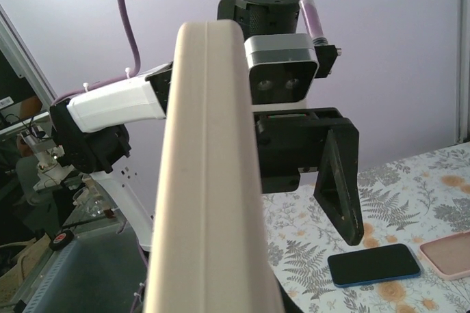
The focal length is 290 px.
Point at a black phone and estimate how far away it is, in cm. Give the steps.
Location: (380, 264)
Endpoints: (330, 272), (414, 259)
Size in the image = sqrt((414 - 330)^2 + (272 - 259)^2) = 85 px
Physical size: about 14.7 cm
Depth = focal length * physical size / size in the image = 290 * 14.7 / 85 = 50.2 cm
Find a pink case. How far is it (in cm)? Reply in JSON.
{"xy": [463, 254], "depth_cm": 50.5}
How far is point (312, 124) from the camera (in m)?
0.22
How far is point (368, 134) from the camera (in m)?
0.81
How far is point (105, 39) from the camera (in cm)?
71.6
